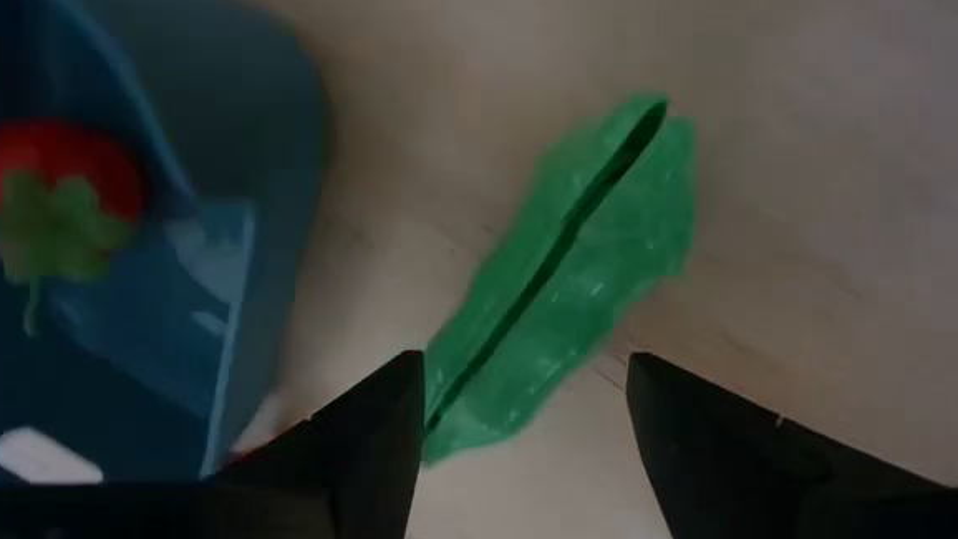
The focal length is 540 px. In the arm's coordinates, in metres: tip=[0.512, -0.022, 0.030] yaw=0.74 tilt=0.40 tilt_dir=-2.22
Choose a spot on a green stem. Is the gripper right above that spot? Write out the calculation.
Green stem: pixel (33, 296)
Going straight down, the gripper lands at: (559, 337)
Gap right in the image ≈ -0.171 m
Gap up in the image ≈ -0.011 m (as if seen from straight overhead; perspective puts the point's pixel above the landing spot)
Image right, in the arm's axes = (cos(yaw), sin(yaw)) = (cos(0.74), sin(0.74)) = (0.738, 0.674)
Image up, in the arm's axes = (-sin(yaw), cos(yaw)) = (-0.674, 0.738)
Move = gap right × image right + gap up × image up = -0.171 × (0.738, 0.674) + (-0.011) × (-0.674, 0.738) = (-0.119, -0.123) m
New position = tip + move = (0.512, -0.022) + (-0.119, -0.123) = (0.393, -0.145) m
Length of the move = √((-0.119)² + (-0.123)²) = 0.171 m
Lined up (within 0.02 m)? 0.171 ≥ 0.02, so no
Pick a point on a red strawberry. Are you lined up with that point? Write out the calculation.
Red strawberry: pixel (43, 179)
Going straight down, the gripper lands at: (559, 337)
Gap right in the image ≈ -0.119 m
Gap up in the image ≈ 0.034 m
Image right, in the arm's axes = (cos(yaw), sin(yaw)) = (cos(0.74), sin(0.74)) = (0.738, 0.674)
Image up, in the arm's axes = (-sin(yaw), cos(yaw)) = (-0.674, 0.738)
Move = gap right × image right + gap up × image up = -0.119 × (0.738, 0.674) + 0.034 × (-0.674, 0.738) = (-0.111, -0.055) m
New position = tip + move = (0.512, -0.022) + (-0.111, -0.055) = (0.401, -0.077) m
Length of the move = √((-0.111)² + (-0.055)²) = 0.124 m
Lined up (within 0.02 m)? 0.124 ≥ 0.02, so no
